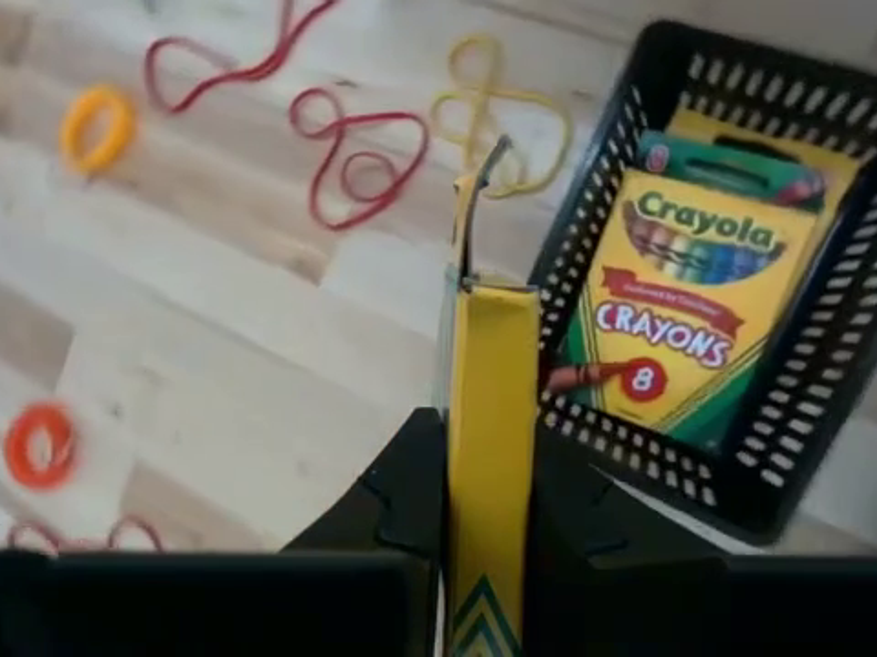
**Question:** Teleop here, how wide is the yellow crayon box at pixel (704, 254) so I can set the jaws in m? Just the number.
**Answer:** 0.070

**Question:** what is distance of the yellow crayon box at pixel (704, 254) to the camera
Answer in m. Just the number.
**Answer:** 0.229

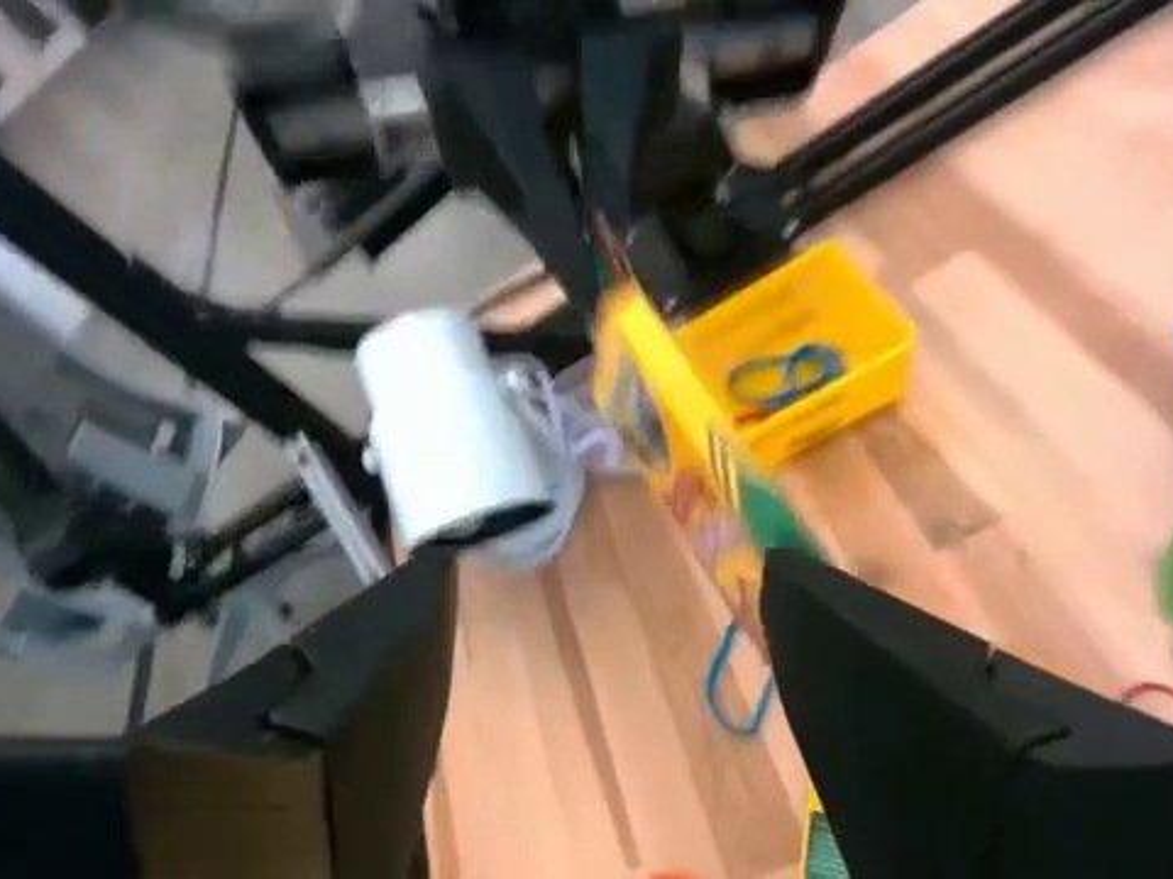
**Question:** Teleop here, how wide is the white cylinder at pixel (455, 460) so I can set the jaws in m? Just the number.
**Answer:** 0.096

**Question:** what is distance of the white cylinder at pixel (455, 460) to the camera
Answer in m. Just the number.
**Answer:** 0.506

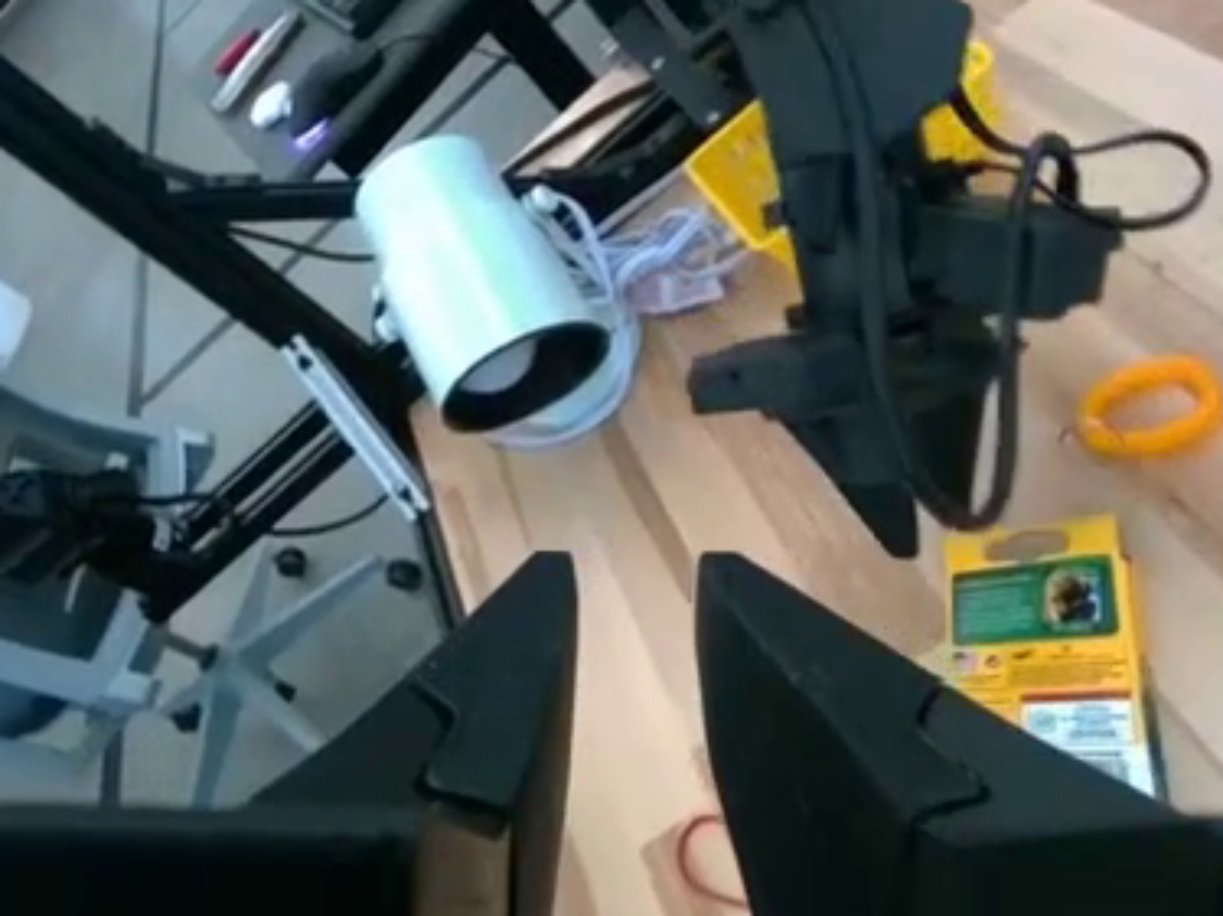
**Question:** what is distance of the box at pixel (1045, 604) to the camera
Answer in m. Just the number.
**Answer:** 0.416

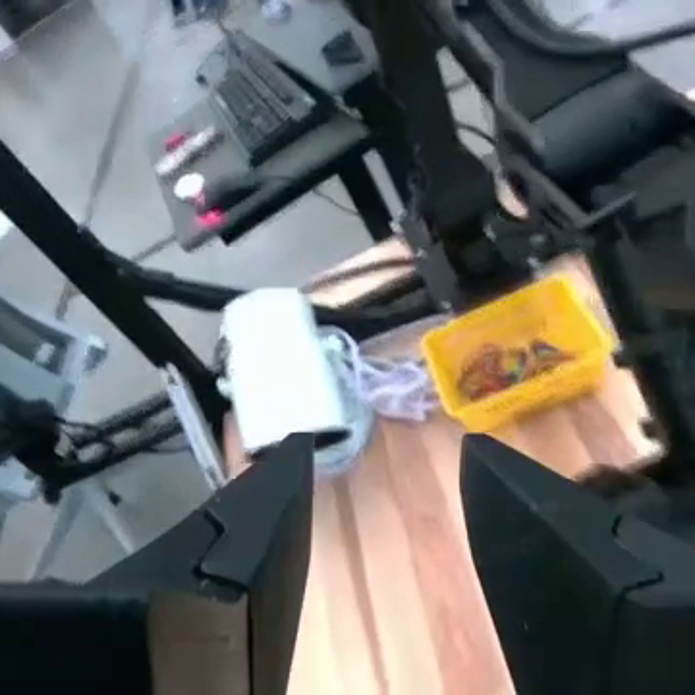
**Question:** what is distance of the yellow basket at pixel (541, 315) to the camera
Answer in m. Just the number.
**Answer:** 0.635

